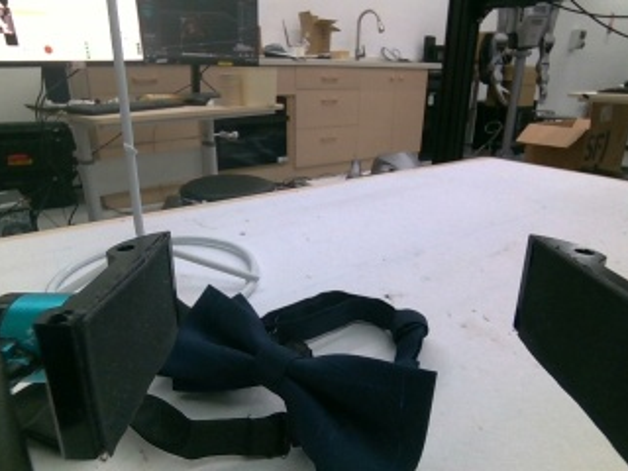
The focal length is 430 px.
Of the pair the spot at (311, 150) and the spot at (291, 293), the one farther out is the spot at (311, 150).
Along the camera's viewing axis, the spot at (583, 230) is 40cm out.
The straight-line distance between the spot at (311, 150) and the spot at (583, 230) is 282cm.
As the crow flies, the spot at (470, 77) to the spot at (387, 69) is 197cm.
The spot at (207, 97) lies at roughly 169cm from the camera.
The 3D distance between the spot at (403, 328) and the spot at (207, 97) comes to 166cm.
